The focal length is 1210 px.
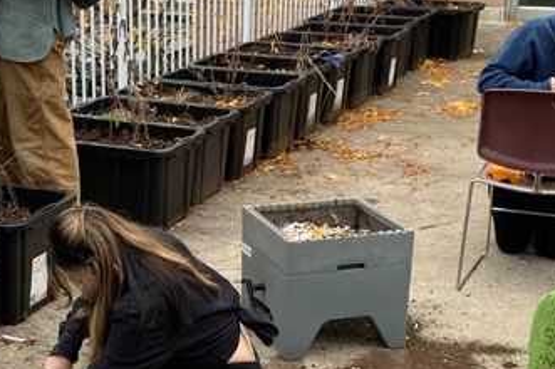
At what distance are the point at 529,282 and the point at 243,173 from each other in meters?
2.32

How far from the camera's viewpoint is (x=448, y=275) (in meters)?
6.07

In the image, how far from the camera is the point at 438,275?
6.07 m

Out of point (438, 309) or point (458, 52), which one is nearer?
point (438, 309)

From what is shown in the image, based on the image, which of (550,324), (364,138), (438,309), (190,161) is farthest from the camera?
(364,138)

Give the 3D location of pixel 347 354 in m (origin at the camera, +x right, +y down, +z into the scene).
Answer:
(0.30, 0.72, 5.08)

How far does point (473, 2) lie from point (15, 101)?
26.1 ft

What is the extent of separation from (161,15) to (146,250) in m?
4.64

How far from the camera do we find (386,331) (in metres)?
5.12

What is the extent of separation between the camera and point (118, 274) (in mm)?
3722

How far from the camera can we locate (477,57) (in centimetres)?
1197

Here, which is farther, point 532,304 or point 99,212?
point 532,304

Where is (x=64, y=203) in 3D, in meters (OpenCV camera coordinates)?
(-0.98, 0.09, 5.53)

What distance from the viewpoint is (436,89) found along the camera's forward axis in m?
10.5

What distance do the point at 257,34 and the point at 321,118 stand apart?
116 cm

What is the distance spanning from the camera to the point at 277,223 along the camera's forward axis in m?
5.29

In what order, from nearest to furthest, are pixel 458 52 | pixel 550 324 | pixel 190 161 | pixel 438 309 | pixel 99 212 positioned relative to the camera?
pixel 99 212, pixel 550 324, pixel 438 309, pixel 190 161, pixel 458 52

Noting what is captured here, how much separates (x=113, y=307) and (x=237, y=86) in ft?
13.7

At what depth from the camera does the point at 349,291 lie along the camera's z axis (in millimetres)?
4978

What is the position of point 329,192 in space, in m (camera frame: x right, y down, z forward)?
(0.32, 0.05, 7.46)

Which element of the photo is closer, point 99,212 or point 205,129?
point 99,212

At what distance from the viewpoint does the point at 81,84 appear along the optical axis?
763 cm

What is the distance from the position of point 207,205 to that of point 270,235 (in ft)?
7.23
